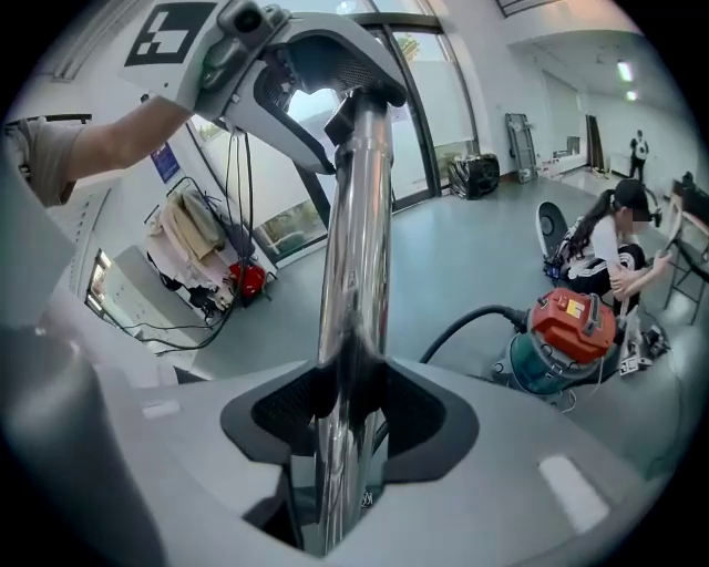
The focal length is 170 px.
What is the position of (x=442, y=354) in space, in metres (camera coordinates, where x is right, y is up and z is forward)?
(0.454, -0.377, 0.731)

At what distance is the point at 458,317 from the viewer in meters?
0.841

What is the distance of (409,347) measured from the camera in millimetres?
834

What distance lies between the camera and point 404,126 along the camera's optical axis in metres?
1.552

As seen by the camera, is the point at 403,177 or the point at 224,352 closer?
the point at 224,352

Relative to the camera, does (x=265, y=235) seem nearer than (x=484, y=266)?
No

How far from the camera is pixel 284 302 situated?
5.080ft

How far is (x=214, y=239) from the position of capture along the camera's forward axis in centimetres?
117.6

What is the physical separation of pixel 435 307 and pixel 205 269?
193.3 cm

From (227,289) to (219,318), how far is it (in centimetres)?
48.6

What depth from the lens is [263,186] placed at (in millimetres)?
1644

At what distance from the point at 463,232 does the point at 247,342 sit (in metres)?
2.187

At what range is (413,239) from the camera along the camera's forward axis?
1556mm

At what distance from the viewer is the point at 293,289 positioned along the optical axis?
1658mm

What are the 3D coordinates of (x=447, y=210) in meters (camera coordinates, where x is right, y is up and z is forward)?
(1.128, 0.785, 1.744)

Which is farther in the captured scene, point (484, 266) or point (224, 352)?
point (224, 352)

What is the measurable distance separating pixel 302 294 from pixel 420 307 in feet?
3.372

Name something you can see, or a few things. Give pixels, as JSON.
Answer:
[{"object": "vacuum cleaner", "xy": [564, 331]}]
